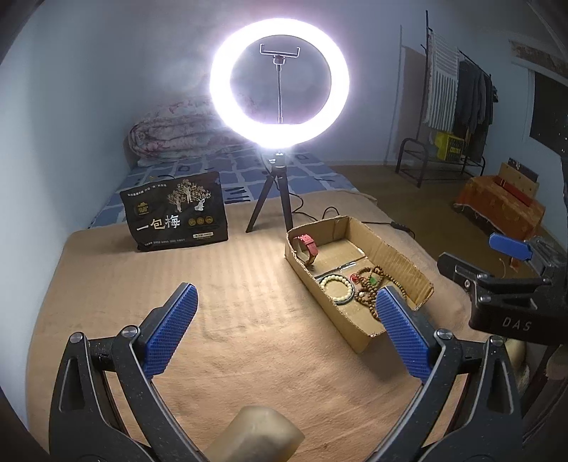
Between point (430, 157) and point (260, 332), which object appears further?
point (430, 157)

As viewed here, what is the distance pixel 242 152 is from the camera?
1140mm

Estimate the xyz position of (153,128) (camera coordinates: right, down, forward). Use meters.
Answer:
(-0.674, -0.489, 0.899)

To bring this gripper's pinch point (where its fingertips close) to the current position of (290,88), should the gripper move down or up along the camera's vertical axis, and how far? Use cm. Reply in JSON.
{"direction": "up", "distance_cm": 29.4}

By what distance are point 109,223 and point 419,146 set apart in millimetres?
2495

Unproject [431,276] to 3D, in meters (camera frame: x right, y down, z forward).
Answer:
(0.337, 0.119, 0.408)

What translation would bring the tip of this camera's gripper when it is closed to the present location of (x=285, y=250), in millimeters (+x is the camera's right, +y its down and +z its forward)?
(2, 19, 312)

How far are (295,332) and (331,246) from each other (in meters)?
0.228

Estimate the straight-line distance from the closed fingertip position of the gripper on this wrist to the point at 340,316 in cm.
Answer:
20.1

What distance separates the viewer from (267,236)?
0.523 meters

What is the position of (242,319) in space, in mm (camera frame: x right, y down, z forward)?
(-70, 157, 334)

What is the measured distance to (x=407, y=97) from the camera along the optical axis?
1.738 m

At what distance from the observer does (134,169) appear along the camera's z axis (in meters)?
0.983

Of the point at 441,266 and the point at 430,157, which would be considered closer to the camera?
the point at 441,266

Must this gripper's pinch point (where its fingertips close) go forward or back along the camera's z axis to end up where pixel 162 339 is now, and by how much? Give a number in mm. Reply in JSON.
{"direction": "back", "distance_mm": 64}

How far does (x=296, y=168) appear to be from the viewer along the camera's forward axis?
958mm

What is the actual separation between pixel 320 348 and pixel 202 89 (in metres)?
1.543

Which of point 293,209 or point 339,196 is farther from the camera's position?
point 339,196

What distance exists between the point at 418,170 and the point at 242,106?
2.286 metres

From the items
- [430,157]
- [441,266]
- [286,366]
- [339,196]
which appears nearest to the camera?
[441,266]

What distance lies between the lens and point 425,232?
1150mm

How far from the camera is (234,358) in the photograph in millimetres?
273

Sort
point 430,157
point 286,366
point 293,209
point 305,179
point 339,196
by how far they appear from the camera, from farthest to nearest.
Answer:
point 430,157 > point 305,179 > point 339,196 > point 293,209 > point 286,366

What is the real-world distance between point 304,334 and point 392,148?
2294 mm

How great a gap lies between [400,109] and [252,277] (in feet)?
7.506

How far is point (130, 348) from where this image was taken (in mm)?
52

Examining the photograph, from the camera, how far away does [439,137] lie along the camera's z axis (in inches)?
65.95
